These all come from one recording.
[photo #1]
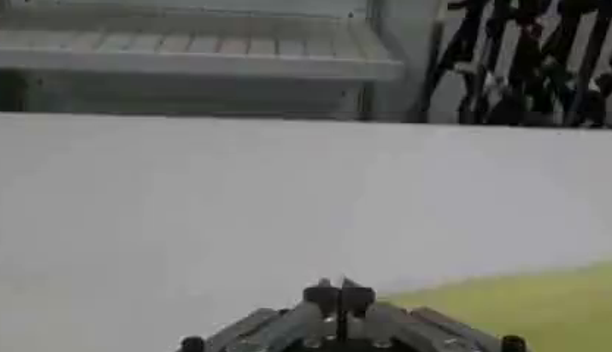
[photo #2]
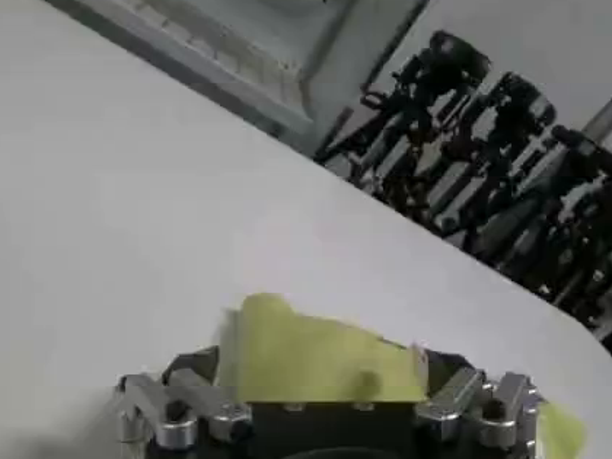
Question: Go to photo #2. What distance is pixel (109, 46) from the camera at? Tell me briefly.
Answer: That's 51.8 centimetres.

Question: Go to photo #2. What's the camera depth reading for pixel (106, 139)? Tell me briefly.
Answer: I'd estimate 35.8 centimetres.

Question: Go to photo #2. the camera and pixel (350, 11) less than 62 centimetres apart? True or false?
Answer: false

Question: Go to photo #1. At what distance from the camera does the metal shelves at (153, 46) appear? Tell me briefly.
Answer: Depth: 93.8 centimetres.

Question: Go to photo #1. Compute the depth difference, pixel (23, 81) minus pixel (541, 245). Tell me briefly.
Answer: Approximately 89.7 centimetres.

